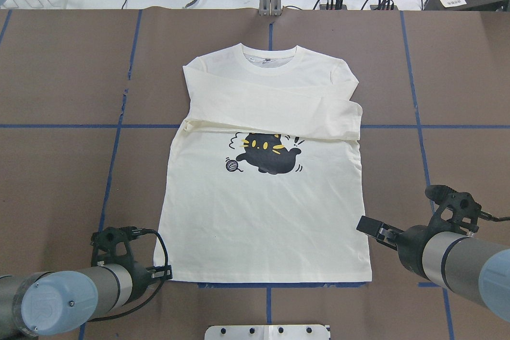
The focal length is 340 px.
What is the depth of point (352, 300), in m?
0.750
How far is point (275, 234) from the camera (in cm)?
79.5
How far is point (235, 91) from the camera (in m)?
0.928
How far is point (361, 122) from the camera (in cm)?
89.8
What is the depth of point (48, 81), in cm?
93.9
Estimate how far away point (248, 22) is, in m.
1.022
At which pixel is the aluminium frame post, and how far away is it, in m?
(270, 5), 0.989 m
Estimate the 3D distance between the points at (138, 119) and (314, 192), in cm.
50.7
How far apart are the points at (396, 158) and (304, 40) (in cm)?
44.3
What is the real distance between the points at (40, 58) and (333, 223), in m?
0.951
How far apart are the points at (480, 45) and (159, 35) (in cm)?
95.1
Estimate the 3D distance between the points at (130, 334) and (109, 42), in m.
0.793
